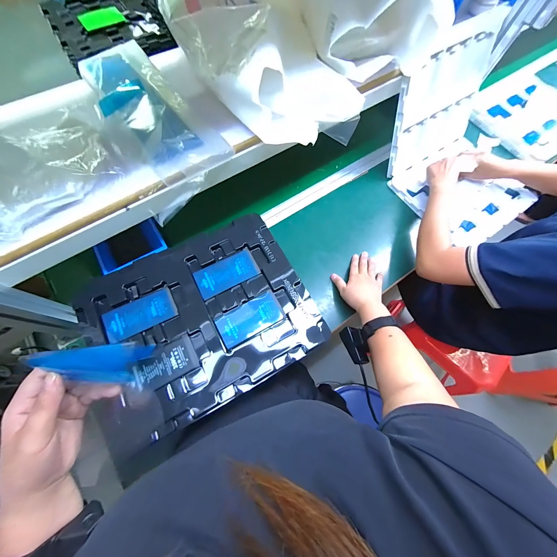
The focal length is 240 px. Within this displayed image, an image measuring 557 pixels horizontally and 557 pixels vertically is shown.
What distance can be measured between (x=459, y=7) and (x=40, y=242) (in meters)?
1.018

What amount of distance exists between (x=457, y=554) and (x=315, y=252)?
0.566 m

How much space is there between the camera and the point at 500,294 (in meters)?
0.451

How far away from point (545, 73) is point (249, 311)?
1.590 m

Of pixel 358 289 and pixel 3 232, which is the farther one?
pixel 358 289

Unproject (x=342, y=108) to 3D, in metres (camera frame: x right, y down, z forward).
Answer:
(0.119, -0.316, 0.449)

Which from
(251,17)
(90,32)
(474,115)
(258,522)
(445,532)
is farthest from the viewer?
(474,115)

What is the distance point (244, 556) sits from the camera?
0.463ft

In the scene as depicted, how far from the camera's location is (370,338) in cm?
43.0

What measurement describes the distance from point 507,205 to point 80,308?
3.300 feet

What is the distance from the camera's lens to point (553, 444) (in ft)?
3.853

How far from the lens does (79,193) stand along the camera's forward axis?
34.8 centimetres

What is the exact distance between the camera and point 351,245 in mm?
663

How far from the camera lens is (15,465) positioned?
208 mm

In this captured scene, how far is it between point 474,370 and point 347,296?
650 millimetres

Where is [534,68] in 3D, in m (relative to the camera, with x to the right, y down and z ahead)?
(0.975, -0.799, 0.922)

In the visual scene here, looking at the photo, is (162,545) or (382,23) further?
(382,23)

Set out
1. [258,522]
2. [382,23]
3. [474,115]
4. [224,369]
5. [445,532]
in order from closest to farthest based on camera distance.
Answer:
[445,532] < [258,522] < [224,369] < [382,23] < [474,115]

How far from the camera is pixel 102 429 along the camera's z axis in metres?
0.281

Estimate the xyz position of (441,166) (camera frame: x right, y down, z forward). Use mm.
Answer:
(412, -283, 613)

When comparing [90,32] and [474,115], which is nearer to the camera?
[90,32]

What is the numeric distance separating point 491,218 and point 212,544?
2.909 feet

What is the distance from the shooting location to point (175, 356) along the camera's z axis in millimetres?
299
